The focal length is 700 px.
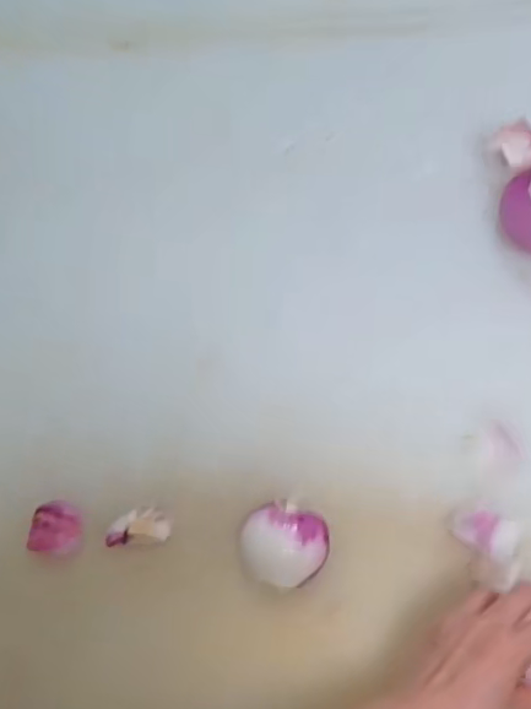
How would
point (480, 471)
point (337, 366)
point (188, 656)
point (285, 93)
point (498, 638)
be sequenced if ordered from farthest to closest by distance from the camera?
point (285, 93), point (337, 366), point (480, 471), point (188, 656), point (498, 638)

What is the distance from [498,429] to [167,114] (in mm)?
429

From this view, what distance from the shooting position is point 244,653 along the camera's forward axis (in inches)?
19.24

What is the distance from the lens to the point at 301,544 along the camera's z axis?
1.625 feet

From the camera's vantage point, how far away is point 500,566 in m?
0.509

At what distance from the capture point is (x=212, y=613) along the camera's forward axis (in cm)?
50.3

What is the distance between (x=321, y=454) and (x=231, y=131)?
328mm

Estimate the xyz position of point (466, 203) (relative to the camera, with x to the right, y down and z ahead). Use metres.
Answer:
(0.186, -0.136, 0.670)

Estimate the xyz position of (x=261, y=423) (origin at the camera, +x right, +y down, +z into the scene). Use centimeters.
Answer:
(-0.3, 6.2, 60.0)

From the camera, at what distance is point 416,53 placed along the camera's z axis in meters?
0.772

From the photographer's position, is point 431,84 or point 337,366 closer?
point 337,366

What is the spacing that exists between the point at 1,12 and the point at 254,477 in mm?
548

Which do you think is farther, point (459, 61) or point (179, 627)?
point (459, 61)

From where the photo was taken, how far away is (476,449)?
55.8 centimetres

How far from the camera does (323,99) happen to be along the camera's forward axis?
739 millimetres

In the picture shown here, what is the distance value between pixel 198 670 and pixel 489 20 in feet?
2.354

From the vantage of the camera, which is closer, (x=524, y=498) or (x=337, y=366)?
(x=524, y=498)

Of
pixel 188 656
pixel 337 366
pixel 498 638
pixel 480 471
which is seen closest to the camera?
pixel 498 638

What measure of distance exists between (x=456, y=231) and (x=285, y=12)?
33.2 centimetres

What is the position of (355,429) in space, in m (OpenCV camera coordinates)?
(0.075, 0.065, 0.587)

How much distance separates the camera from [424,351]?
605 millimetres

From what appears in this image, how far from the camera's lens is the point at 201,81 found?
2.421 ft

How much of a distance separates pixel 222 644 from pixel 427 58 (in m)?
0.615
